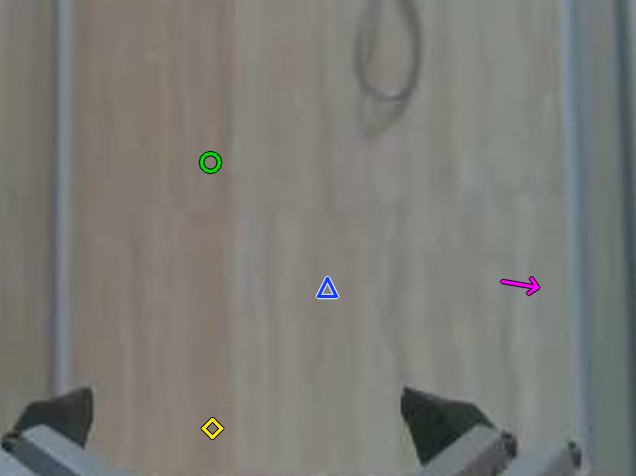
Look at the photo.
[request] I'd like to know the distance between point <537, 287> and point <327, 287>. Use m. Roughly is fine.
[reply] About 0.4 m
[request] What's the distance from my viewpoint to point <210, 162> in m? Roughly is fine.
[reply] About 1.4 m
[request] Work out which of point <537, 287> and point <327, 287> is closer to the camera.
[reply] Point <537, 287>
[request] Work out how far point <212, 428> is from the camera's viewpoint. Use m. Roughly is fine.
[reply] About 1.4 m
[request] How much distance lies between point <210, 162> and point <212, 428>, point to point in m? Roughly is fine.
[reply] About 0.4 m
